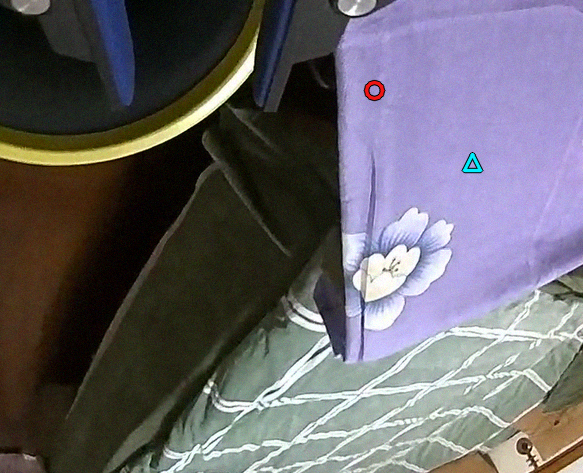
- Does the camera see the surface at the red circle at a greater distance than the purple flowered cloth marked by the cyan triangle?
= nope
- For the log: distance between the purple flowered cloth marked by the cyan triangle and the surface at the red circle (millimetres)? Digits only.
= 126
